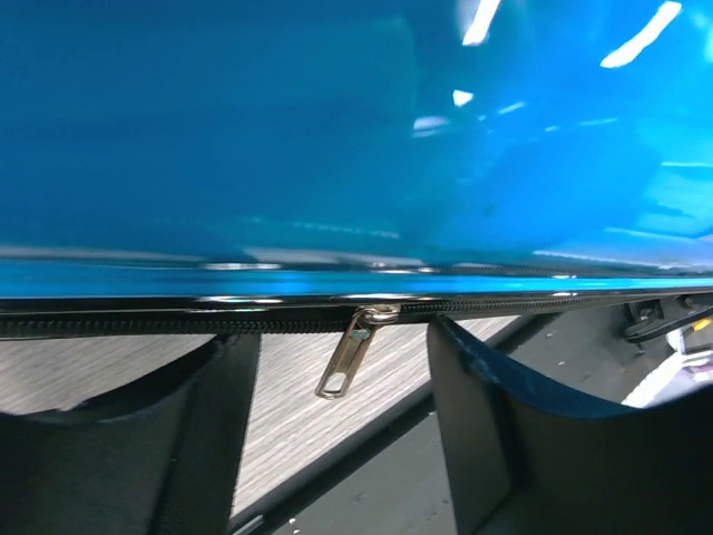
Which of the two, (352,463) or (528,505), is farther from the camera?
(352,463)

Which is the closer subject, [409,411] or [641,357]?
[409,411]

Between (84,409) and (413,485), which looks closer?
(84,409)

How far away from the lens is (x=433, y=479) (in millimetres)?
287

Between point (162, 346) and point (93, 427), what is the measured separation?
0.179 m

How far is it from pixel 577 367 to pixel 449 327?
282mm

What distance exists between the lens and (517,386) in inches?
3.40

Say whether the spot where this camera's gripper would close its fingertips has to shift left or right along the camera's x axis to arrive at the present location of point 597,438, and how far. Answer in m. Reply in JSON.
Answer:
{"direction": "right", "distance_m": 0.031}

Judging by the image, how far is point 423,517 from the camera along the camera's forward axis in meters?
0.283

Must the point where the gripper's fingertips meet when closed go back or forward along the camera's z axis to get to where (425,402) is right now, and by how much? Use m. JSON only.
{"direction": "forward", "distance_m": 0.141}

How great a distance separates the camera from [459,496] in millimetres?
108

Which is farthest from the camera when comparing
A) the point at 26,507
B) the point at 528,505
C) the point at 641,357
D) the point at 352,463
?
the point at 641,357

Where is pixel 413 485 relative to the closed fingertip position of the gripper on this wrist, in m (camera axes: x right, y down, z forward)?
(0.040, 0.120, 0.131)

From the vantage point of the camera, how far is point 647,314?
39.8 centimetres

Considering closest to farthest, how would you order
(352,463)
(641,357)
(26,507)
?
(26,507) < (352,463) < (641,357)

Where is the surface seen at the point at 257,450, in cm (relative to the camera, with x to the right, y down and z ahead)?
(-5.4, 9.8, 23.6)

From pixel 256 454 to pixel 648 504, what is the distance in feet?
0.726

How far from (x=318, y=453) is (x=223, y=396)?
170 millimetres

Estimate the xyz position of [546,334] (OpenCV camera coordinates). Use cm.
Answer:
(14.8, 5.1, 34.1)

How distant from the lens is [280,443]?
0.242m

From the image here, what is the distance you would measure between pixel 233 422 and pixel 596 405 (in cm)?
8.2

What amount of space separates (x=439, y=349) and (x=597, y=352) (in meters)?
0.304

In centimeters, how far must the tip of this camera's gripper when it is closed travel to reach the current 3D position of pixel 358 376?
12.5

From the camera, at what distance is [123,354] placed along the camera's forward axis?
0.207 metres

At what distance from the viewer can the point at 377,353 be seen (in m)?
0.272

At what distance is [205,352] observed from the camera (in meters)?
0.106

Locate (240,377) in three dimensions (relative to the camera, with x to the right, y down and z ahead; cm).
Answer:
(-3.1, 2.9, 11.7)
